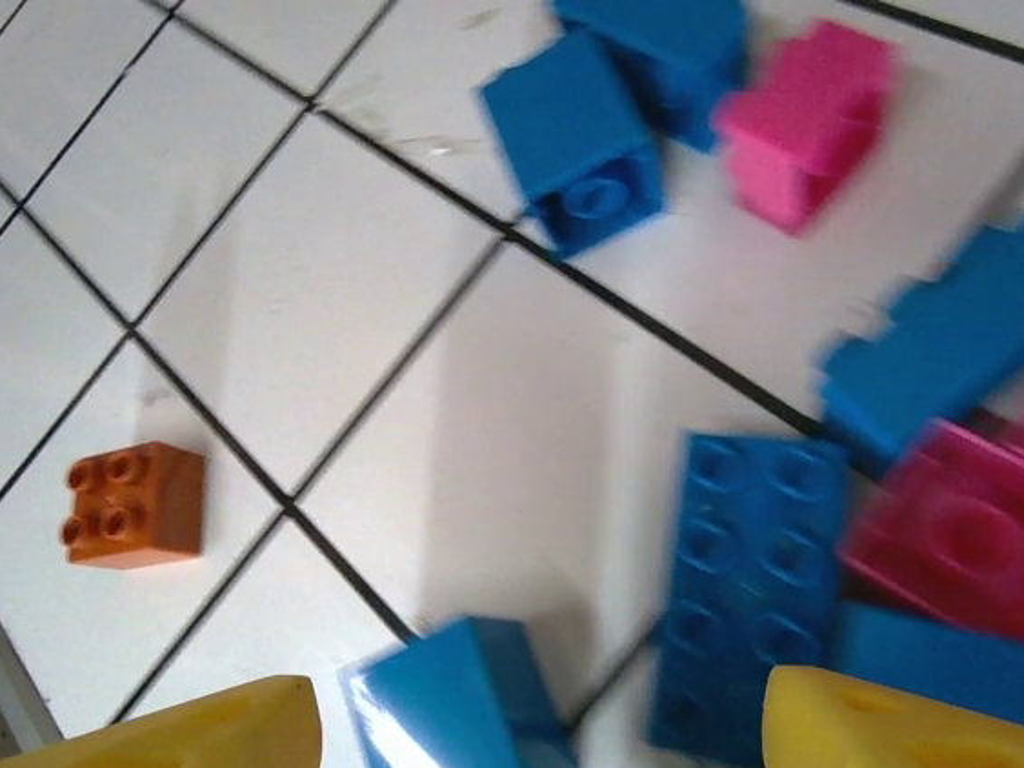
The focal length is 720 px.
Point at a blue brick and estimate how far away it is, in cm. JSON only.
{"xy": [577, 141], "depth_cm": 16.5}
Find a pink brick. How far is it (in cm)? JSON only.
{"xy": [799, 131], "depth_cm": 14.7}
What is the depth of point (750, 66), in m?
0.190
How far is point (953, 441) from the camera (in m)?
0.128
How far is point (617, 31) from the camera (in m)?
0.170
